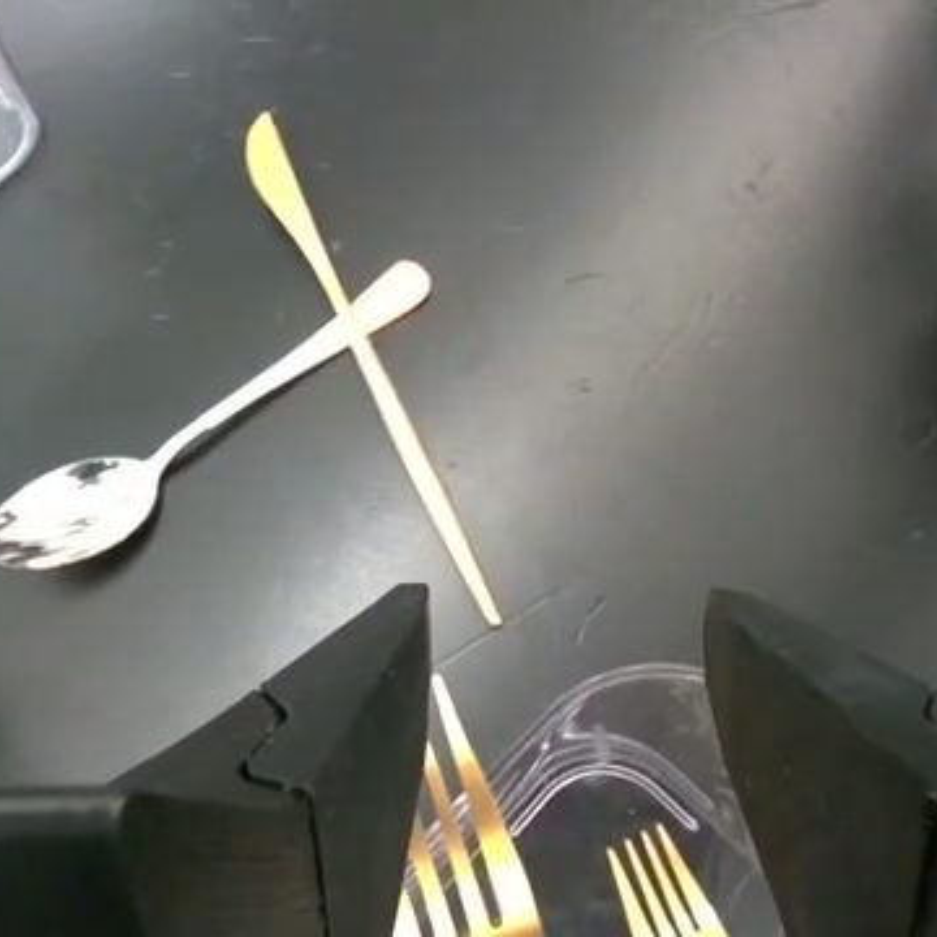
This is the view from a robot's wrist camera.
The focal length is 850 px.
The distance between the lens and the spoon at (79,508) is 27.4 cm.
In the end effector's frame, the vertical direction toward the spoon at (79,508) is down.
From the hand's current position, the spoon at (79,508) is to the left.
